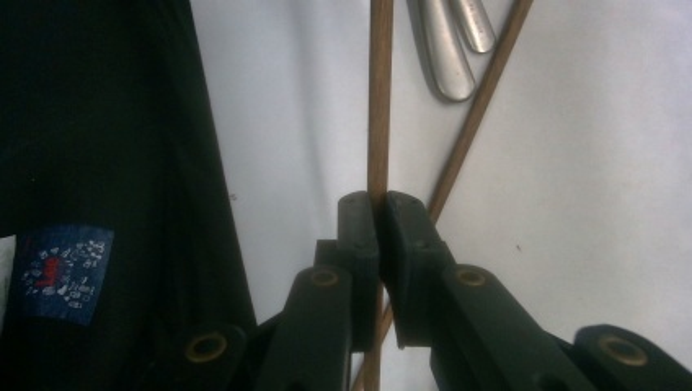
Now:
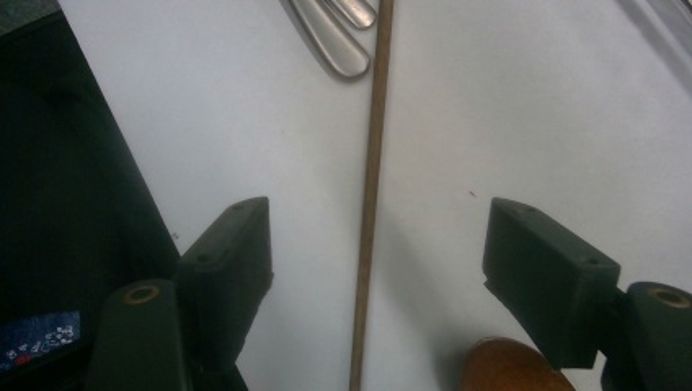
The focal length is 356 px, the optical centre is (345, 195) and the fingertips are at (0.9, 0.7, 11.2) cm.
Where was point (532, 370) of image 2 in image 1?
out of view
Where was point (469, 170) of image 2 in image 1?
[524, 226]
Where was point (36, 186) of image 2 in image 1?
[96, 90]
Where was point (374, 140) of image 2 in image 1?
[450, 170]
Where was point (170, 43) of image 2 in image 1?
out of view
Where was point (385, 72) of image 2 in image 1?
[485, 105]
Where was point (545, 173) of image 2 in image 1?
[588, 251]
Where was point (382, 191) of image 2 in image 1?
[442, 219]
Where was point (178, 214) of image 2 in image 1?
[241, 176]
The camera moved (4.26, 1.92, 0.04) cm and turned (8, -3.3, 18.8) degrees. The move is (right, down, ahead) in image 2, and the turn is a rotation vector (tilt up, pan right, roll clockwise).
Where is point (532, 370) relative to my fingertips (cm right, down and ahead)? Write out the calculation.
Match in image 1: out of view, so can't triangulate
Depth ≈ 12.0 cm
Right of the camera = (x - centre x) × depth / focal length = (532 - 345) × 12.0 / 356 = 6.3 cm
Down from the camera = (y - centre y) × depth / focal length = (370 - 195) × 12.0 / 356 = 5.9 cm
Offset = (right, down, depth) - fingertips = (6.3, 5.9, 12.0) - (0.9, 0.7, 11.2) = (5.4, 5.2, 0.8) cm
Would closing now pinch that exact spot? no
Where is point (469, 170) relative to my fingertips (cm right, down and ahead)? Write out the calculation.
Match in image 1: (524, 226)
Lens distortion: small
Without the rotation = (524, 226) rotated by (-8, 3.3, -18.8) degrees = (561, 212)
Parallax in x = 561 - 469 = 92 px
Pixels from centre = 561 - 345 = 216 px
Depth = (focal length × move right - pixels from centre × move ahead) / parallax = (356 × 4.26 - 216 × 0.04) / 92 = (1516.56 - 8.64) / 92 = 1507.92 / 92 = 16.4 cm
Right of the camera = (x - centre x) × depth / focal length = (469 - 345) × 16.4 / 356 = 5.7 cm
Down from the camera = (y - centre y) × depth / focal length = (170 - 195) × 16.4 / 356 = -1.2 cm
Offset = (right, down, depth) - fingertips = (5.7, -1.2, 16.4) - (0.9, 0.7, 11.2) = (4.8, -1.9, 5.2) cm
Would closing now pinch that exact spot? no
